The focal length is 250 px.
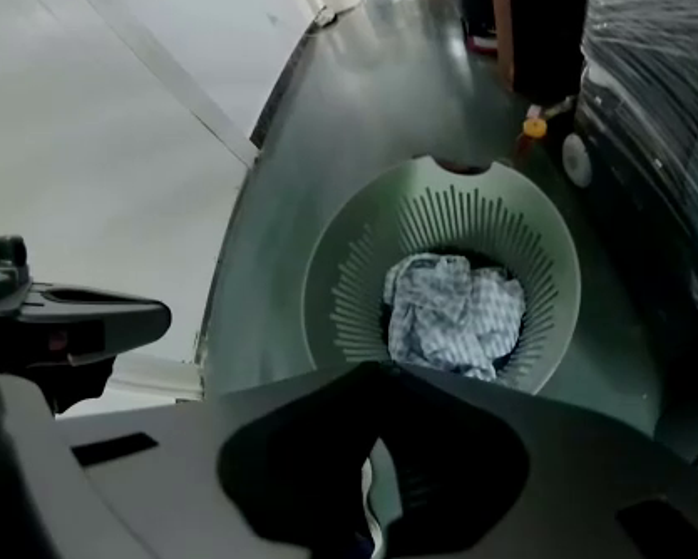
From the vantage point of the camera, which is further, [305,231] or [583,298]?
[305,231]

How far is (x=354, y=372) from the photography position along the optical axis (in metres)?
0.097

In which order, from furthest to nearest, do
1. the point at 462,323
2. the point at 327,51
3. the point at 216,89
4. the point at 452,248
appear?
the point at 327,51
the point at 216,89
the point at 452,248
the point at 462,323

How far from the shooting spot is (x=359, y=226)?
395 mm

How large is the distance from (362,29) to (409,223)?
202.5 centimetres

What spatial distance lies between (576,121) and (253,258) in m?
1.019

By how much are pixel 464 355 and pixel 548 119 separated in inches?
25.81

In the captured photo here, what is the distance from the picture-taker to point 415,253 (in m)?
0.533

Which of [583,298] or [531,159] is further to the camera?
[531,159]

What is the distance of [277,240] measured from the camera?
866 mm

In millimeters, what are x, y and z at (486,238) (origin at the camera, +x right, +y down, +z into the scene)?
(255, -72, 426)

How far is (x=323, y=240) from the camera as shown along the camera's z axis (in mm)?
358

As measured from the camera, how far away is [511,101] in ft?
1.995

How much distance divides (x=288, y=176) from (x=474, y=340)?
2.996 feet

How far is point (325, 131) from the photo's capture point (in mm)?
988

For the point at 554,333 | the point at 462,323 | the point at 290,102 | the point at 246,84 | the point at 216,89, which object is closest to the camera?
the point at 554,333

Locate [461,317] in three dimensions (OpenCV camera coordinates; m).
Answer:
(0.175, 0.063, 0.379)

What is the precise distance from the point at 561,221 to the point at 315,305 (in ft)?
1.054

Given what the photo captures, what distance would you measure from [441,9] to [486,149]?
4.967ft

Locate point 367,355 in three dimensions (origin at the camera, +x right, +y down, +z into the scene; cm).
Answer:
(3.0, 12.9, 42.7)

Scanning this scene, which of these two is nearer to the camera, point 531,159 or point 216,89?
point 531,159

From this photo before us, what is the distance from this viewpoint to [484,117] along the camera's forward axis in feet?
2.093

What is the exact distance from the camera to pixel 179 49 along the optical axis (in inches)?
28.52
